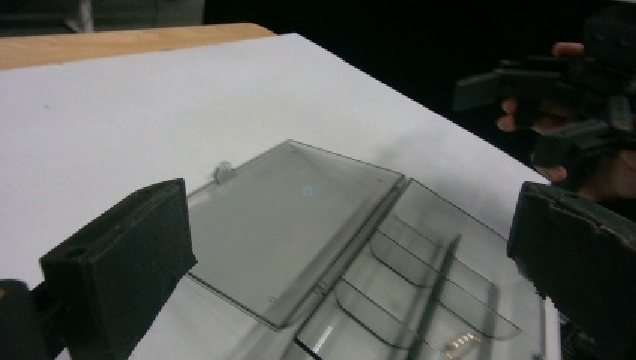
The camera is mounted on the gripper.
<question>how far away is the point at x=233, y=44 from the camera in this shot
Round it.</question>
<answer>Its depth is about 49 cm.</answer>
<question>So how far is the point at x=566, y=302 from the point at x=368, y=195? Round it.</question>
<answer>They're about 25 cm apart.</answer>
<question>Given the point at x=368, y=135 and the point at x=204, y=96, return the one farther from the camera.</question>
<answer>The point at x=368, y=135 is further away.</answer>
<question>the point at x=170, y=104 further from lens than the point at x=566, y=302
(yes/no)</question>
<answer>Yes.</answer>
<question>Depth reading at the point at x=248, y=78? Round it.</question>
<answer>The point at x=248, y=78 sits about 42 cm away.</answer>
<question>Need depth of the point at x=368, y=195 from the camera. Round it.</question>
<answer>Estimated at 32 cm.</answer>
